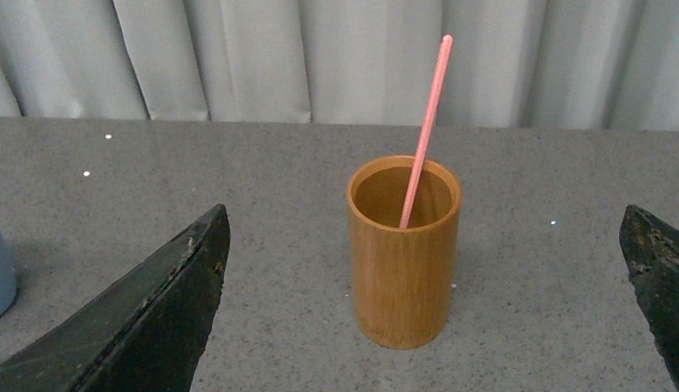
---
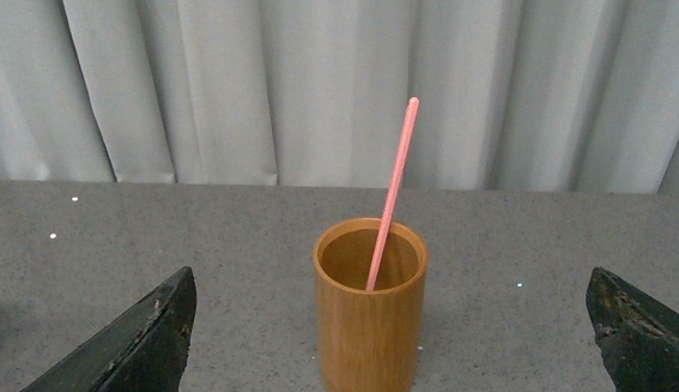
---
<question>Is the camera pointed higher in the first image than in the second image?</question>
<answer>no</answer>
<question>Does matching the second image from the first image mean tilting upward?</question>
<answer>yes</answer>
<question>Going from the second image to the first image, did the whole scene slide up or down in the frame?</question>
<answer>up</answer>
